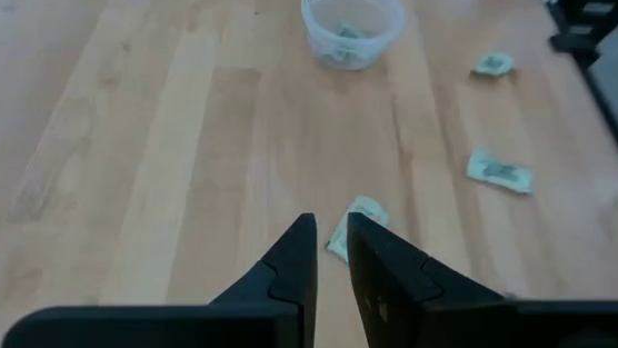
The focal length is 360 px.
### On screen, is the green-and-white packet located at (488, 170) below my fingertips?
No.

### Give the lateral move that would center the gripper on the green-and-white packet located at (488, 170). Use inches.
Approximately 6.7 in to the right.

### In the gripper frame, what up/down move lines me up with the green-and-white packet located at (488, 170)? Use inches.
It's 2.6 in down.

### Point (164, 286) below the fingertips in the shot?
Yes.

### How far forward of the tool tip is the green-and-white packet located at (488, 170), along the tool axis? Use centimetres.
About 21.8 cm, forward only.

